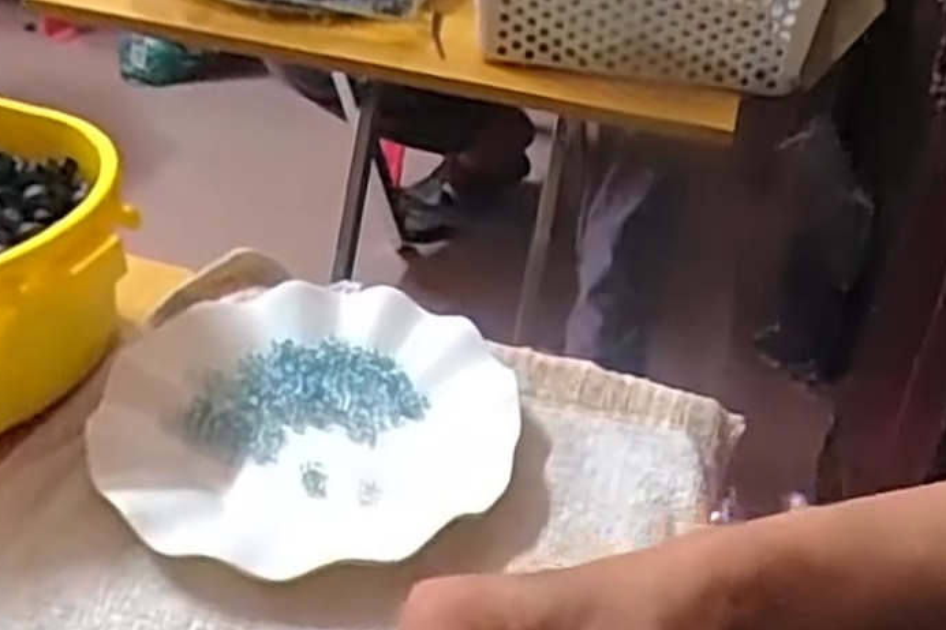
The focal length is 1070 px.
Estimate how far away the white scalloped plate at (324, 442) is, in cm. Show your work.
Edge pixels: (84, 431), (521, 431)
Real span ≈ 20.7 cm
Span in the image = 521 - 84 = 437 px
Distance = focal length × real span / span in the image = 1070 × 20.7 / 437 = 50.7 cm
